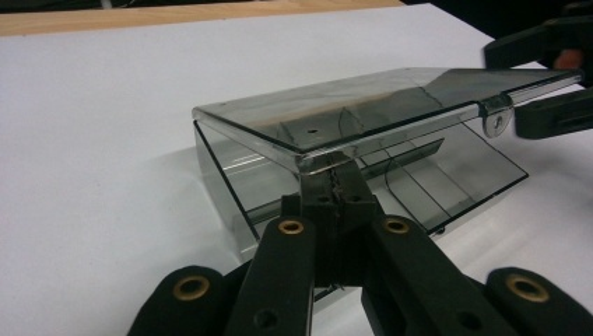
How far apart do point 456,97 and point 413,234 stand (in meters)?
0.111

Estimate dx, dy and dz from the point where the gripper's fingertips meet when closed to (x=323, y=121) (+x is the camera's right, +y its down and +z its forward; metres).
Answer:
(0.002, -0.028, 0.017)

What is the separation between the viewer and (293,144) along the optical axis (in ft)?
0.312

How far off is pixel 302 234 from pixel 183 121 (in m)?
0.203

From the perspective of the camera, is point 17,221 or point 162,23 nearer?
point 17,221

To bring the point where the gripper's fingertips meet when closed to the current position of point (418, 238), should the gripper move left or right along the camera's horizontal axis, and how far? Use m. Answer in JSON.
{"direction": "right", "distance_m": 0.018}

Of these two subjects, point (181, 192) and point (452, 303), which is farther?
point (181, 192)

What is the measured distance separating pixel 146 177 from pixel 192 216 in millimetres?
45

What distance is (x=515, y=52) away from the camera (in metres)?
0.243

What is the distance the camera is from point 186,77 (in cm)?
28.3

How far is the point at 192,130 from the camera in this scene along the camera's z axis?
237mm

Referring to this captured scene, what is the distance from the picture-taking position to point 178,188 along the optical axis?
0.656 feet

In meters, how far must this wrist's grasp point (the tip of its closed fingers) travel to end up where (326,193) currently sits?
0.029

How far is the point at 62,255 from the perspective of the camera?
0.160 metres

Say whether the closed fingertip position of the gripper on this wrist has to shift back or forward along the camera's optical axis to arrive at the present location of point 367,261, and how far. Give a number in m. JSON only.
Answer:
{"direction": "back", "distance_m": 0.035}

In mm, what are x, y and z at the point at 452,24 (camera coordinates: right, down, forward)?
(258, -238, 499)

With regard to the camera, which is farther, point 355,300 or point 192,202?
point 192,202

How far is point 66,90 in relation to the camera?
0.806 ft

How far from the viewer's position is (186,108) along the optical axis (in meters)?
0.254

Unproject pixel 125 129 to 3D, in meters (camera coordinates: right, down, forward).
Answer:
(-0.129, -0.029, 0.227)

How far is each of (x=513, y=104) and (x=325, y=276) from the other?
0.140 m

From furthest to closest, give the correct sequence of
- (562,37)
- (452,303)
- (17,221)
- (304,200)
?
1. (562,37)
2. (17,221)
3. (304,200)
4. (452,303)

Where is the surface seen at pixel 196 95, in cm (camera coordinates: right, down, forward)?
(-8.8, -6.4, 26.7)

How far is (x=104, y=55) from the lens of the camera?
286 mm

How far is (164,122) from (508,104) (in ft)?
0.745

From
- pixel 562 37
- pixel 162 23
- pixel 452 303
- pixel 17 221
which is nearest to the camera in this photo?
pixel 452 303

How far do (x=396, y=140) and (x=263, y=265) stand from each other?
0.066 meters
